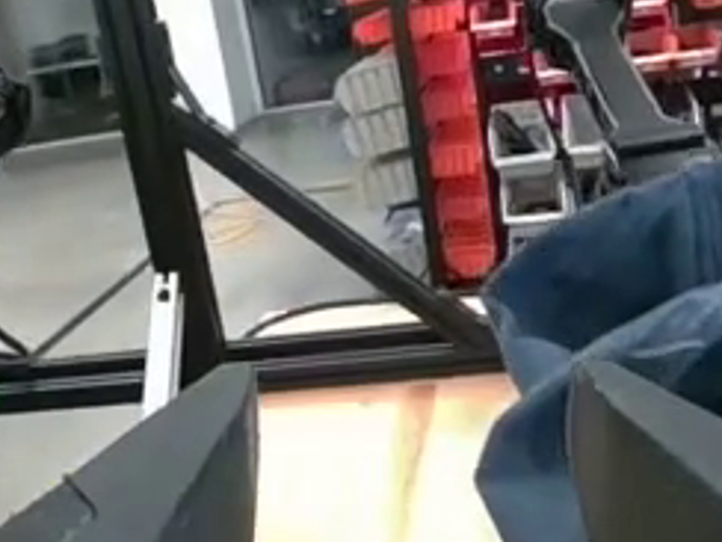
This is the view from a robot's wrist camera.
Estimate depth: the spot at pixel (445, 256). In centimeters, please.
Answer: 286.0
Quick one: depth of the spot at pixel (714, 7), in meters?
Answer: 2.120
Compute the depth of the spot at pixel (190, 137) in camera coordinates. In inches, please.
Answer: 27.7
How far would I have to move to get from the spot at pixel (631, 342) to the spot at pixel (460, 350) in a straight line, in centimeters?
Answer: 42.4
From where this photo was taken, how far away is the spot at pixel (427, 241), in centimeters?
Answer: 284.7
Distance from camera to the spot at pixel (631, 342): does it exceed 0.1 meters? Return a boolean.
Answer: true
